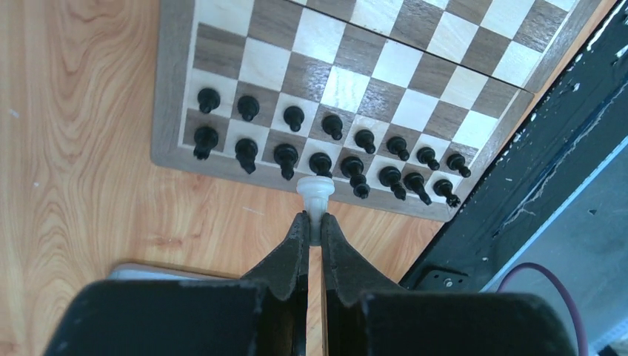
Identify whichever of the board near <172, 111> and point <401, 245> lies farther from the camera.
Point <401, 245>
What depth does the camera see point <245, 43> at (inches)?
8.4 inches
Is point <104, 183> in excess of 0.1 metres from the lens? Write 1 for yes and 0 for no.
1
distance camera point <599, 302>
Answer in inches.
20.1 inches
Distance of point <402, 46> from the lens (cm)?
22.8 centimetres
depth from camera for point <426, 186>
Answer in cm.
30.3 centimetres
